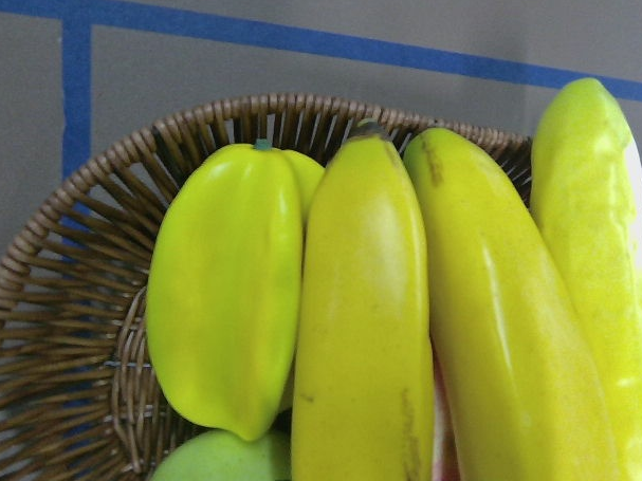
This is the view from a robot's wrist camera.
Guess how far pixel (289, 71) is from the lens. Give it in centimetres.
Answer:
21.2
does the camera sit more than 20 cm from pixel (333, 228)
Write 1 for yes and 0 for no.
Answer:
0
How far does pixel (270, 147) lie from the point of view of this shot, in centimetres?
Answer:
15.5
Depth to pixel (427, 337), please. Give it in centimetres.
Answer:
12.7
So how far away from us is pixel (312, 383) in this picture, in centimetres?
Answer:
12.4
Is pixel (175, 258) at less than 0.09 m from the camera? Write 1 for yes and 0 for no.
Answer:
0
